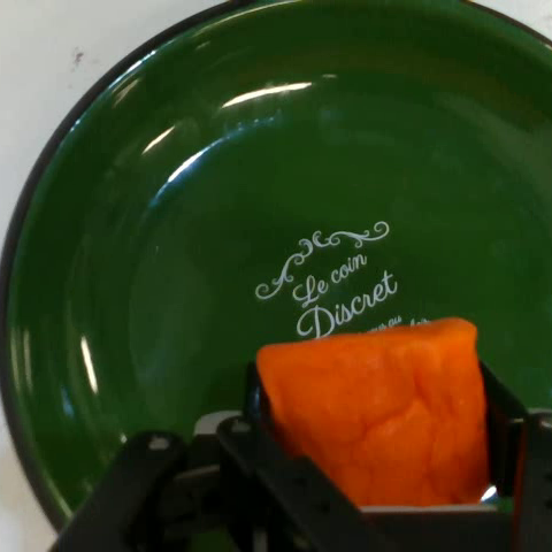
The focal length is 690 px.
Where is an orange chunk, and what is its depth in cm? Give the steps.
Position in the image: (376, 408)
Endpoints: (283, 437), (487, 407)
Span in pixels = √((487 − 283)² + (437 − 407)²) = 206 px
Actual span ≈ 4.6 cm
Distance = focal length × actual span / span in pixels = 690 × 4.6 / 206 = 15.4 cm
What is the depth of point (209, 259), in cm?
25.0
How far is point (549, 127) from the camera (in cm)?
24.0
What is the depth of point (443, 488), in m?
0.151
